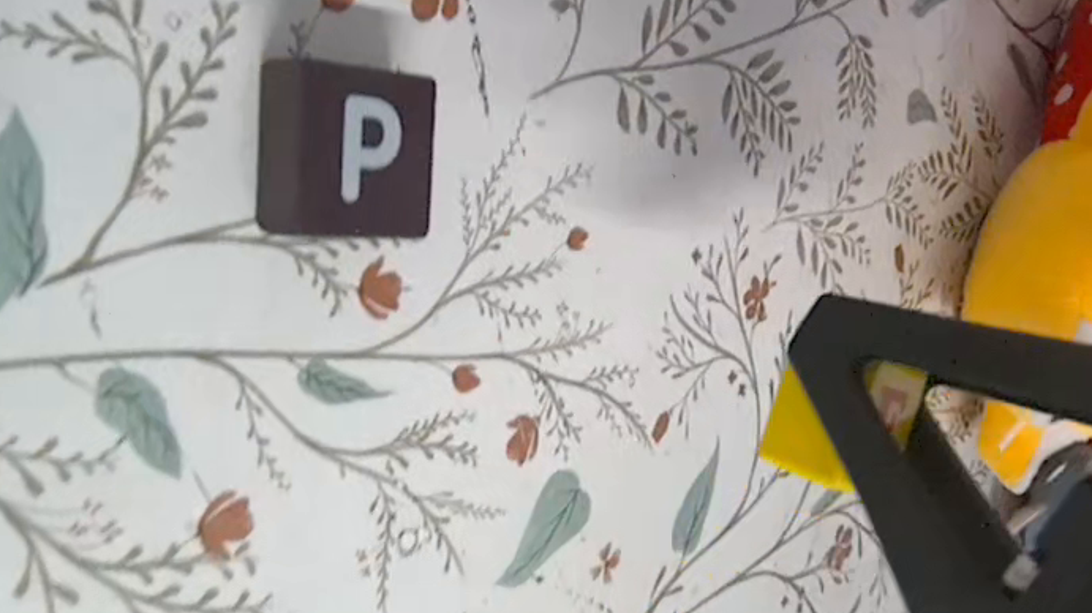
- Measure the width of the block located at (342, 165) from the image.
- About 32 millimeters.
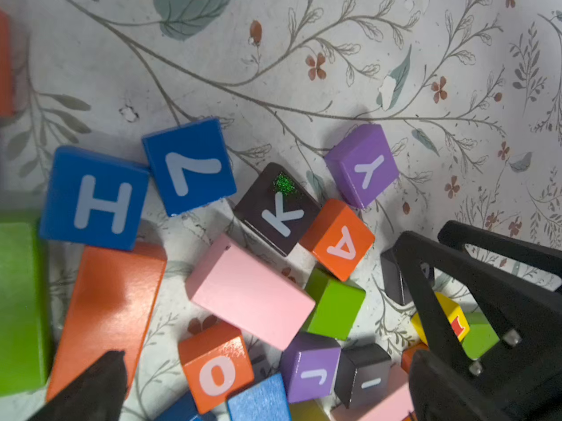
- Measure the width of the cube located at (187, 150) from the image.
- About 29 millimeters.
